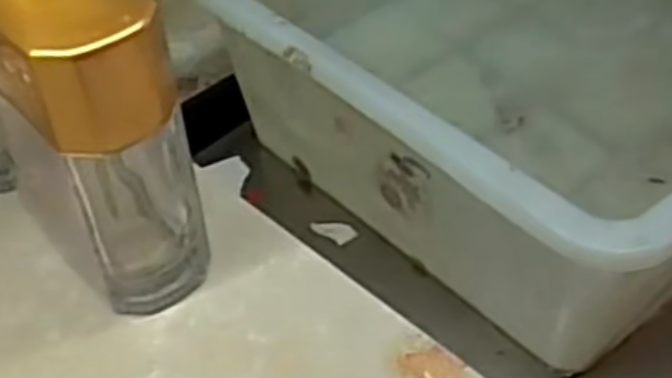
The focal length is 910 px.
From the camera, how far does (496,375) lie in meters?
0.506

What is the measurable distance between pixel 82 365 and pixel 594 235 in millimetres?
224

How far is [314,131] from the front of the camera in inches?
22.14

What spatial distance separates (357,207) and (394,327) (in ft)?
0.674

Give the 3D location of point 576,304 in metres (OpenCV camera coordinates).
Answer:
(0.124, 0.060, 0.465)

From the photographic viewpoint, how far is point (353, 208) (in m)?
0.587

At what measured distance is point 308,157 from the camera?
1.993 ft

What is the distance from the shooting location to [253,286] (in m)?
0.403

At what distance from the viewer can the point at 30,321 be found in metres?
0.397

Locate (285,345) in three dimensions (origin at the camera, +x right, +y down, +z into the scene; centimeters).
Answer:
(-2.1, 6.6, 37.9)

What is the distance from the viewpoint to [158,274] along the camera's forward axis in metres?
0.400

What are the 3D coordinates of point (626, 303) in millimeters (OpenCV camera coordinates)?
(152, 60, 471)

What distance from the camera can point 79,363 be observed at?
1.242ft

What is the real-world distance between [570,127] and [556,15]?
11.0cm

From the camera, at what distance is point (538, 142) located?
0.590m

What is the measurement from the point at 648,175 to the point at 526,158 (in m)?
0.076
